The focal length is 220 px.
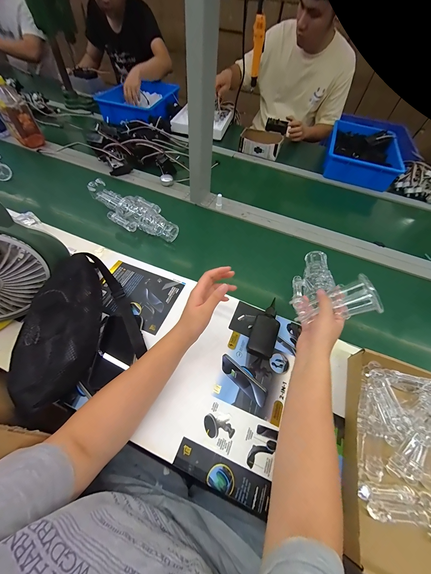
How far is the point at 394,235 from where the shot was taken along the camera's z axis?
1.67 m

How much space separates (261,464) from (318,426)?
130 millimetres

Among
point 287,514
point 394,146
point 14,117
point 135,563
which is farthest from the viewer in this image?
point 394,146

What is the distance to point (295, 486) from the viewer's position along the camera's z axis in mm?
289

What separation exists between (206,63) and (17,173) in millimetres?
881

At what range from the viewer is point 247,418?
0.40 metres

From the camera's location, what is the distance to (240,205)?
30.10 inches

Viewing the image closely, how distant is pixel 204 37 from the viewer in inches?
16.90

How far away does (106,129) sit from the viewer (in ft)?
2.60

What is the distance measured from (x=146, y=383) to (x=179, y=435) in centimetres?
11.4

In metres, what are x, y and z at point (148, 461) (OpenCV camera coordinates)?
(-0.143, 0.370, 0.465)

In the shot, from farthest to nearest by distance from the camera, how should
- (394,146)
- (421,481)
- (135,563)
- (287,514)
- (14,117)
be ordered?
(394,146), (14,117), (421,481), (287,514), (135,563)

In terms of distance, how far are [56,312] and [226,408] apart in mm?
365

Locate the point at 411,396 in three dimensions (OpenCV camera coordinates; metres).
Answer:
(0.378, 0.211, 0.424)

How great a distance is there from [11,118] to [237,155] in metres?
0.84

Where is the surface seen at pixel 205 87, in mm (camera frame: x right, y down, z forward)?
(-23, -456, 499)

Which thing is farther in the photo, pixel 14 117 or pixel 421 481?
pixel 14 117

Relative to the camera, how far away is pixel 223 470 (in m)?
0.36

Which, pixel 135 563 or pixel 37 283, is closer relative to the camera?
pixel 135 563

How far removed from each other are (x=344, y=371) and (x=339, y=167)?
80.4 centimetres

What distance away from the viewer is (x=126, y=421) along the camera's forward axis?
33.4 centimetres

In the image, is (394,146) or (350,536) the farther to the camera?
(394,146)

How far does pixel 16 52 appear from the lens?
1.42m
